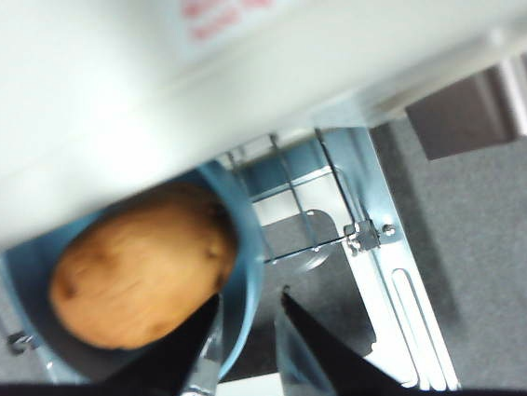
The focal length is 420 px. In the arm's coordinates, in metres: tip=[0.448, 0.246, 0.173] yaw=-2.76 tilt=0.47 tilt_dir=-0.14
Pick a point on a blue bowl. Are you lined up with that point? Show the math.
Blue bowl: pixel (26, 265)
Where the gripper would land: (335, 241)
Error right in the image ≈ -0.114 m
Error up in the image ≈ -0.003 m
Image right, in the arm's axes = (cos(yaw), sin(yaw)) = (cos(-2.76), sin(-2.76)) = (-0.928, -0.372)
Image up, in the arm's axes = (-sin(yaw), cos(yaw)) = (0.372, -0.928)
Move = error right × image right + error up × image up = -0.114 × (-0.928, -0.372) + (-0.003) × (0.372, -0.928) = (0.105, 0.045) m
New position = tip + move = (0.448, 0.246) + (0.105, 0.045) = (0.553, 0.291) m
Length of the move = √(0.105² + 0.045²) = 0.114 m
Lined up (within 0.02 m)? 0.114 ≥ 0.02, so no
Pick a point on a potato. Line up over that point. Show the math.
Potato: pixel (141, 269)
Where the gripper would land: (335, 241)
Error right in the image ≈ -0.042 m
Error up in the image ≈ 0.006 m, after correcting for the viewing angle (in raw pixels, the point is below the landing spot)
Image right, in the arm's axes = (cos(yaw), sin(yaw)) = (cos(-2.76), sin(-2.76)) = (-0.928, -0.372)
Image up, in the arm's axes = (-sin(yaw), cos(yaw)) = (0.372, -0.928)
Move = error right × image right + error up × image up = -0.042 × (-0.928, -0.372) + 0.006 × (0.372, -0.928) = (0.041, 0.010) m
New position = tip + move = (0.448, 0.246) + (0.041, 0.010) = (0.489, 0.256) m
Length of the move = √(0.041² + 0.010²) = 0.042 m
Already lined up (within 0.02 m)? 0.042 ≥ 0.02, so no
